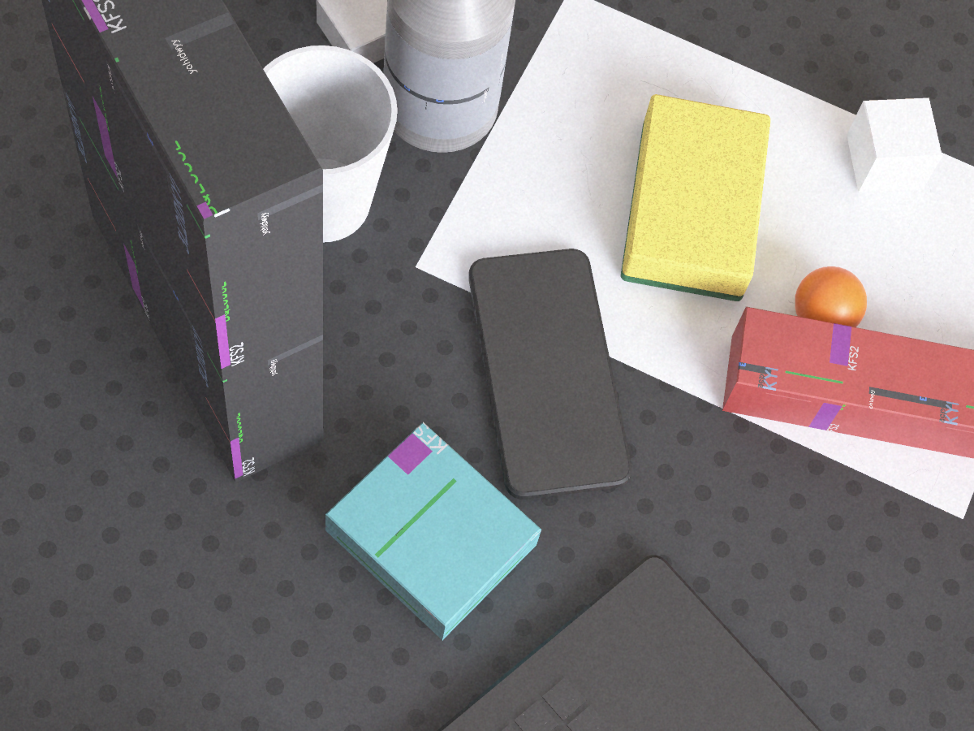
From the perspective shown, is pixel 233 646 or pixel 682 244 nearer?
pixel 233 646

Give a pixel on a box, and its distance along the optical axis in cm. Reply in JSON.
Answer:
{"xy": [204, 210], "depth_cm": 72.7}

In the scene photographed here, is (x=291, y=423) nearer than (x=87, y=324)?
Yes

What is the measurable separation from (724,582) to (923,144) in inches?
11.09

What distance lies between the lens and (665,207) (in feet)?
3.42

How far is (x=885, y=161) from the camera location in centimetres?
106.1

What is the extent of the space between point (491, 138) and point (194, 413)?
0.791ft

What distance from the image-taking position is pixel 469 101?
1.04m

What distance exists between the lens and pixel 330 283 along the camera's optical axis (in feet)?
3.42

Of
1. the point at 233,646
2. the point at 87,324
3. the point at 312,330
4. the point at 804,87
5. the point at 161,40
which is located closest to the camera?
the point at 161,40

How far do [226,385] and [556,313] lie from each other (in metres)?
0.23

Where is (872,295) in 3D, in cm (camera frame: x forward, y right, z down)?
(106.7, 22.1, -4.0)

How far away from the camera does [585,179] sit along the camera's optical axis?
108.3 cm

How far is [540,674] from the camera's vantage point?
949 mm

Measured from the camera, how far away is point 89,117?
0.88 metres

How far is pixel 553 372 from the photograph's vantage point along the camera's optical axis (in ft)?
3.35

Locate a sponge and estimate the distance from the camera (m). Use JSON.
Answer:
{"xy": [696, 198], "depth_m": 1.047}

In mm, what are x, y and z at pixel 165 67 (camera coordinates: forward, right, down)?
(752, -130, -120)

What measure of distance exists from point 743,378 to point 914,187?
0.19 metres
